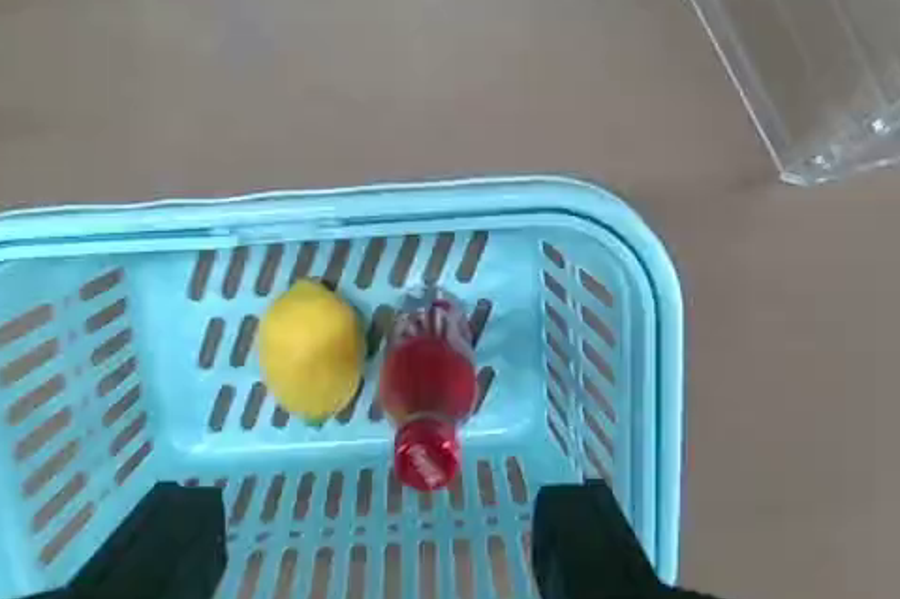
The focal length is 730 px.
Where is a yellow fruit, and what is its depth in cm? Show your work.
Pixel: (310, 348)
Edges: (267, 307), (356, 395)
Size in pixels = √((356 − 267)² + (395 − 307)²) = 125 px
Physical size ≈ 7.6 cm
Depth = focal length × physical size ÷ size in pixels = 730 × 7.6 ÷ 125 = 44.4 cm
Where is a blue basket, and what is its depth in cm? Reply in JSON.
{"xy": [292, 209], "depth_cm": 28.0}
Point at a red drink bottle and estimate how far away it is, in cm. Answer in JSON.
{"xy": [429, 383], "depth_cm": 34.4}
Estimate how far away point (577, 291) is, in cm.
38.0
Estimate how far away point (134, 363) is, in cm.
46.0
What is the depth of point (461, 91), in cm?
44.7
